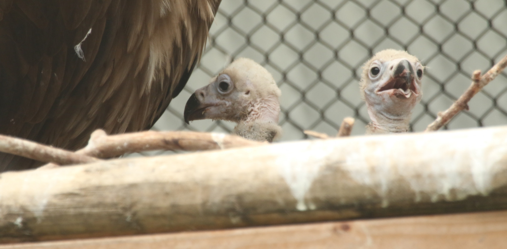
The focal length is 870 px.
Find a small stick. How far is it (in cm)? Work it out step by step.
Position in the image: (159, 142)
Endpoints: (77, 151), (265, 143)
Size in pixels = √((265 - 77)² + (151 - 143)²) = 188 px
Actual size ≈ 21.0 cm
Depth = focal length · actual size / size in pixels = 870 · 21.0 / 188 = 97.2 cm
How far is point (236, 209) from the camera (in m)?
0.928
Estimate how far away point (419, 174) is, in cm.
90.2
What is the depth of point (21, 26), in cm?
141.5
